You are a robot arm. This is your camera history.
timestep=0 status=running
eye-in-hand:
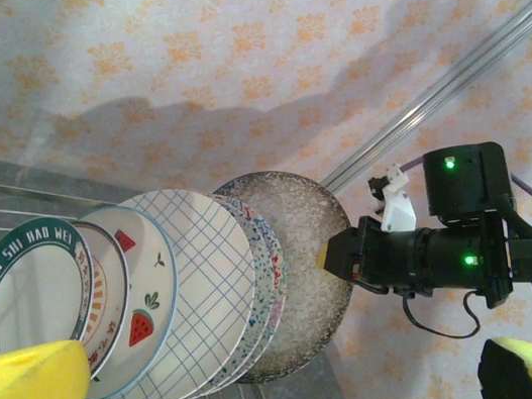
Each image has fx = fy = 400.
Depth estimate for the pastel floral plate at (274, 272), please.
18.2 inches
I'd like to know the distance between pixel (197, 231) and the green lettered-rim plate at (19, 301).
7.6 inches
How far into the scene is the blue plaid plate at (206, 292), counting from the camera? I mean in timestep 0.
17.4 inches
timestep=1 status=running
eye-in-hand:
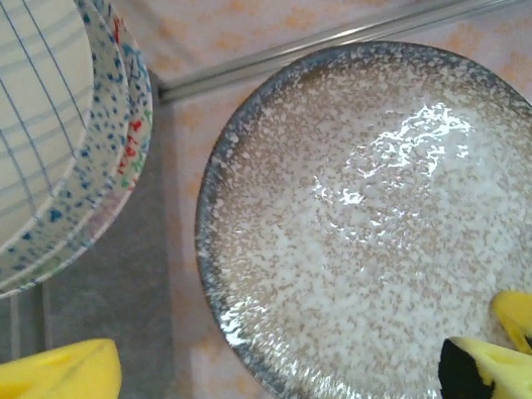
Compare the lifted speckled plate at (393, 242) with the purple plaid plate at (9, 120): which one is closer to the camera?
the purple plaid plate
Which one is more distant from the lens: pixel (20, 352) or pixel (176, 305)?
pixel (176, 305)
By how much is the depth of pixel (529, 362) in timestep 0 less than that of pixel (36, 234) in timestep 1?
6.0 inches
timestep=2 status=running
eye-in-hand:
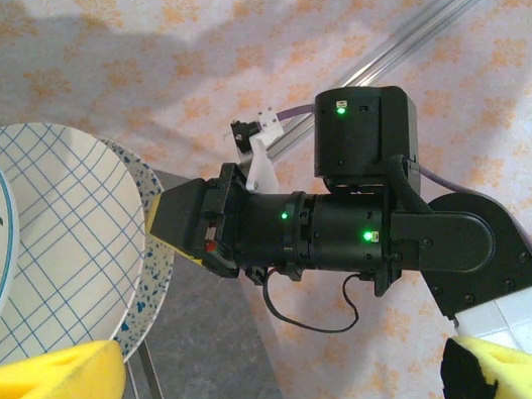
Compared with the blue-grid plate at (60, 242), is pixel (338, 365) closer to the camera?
no
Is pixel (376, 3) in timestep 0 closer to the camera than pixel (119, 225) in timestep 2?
no
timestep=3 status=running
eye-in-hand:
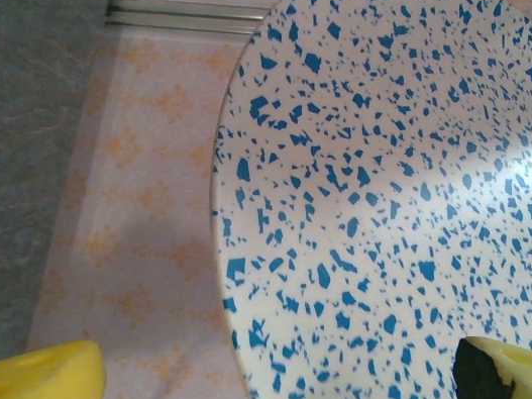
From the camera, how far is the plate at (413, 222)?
5.1 inches
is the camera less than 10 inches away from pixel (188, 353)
no
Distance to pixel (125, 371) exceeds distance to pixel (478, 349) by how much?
16.8 inches
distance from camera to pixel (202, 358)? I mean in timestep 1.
27.4 inches
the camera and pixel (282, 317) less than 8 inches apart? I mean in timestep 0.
no
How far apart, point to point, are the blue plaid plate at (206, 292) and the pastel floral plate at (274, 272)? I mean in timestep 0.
3.2 inches
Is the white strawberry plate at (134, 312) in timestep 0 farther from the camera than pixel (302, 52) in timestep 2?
no
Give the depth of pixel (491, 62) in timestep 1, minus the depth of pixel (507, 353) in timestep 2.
20.4 inches
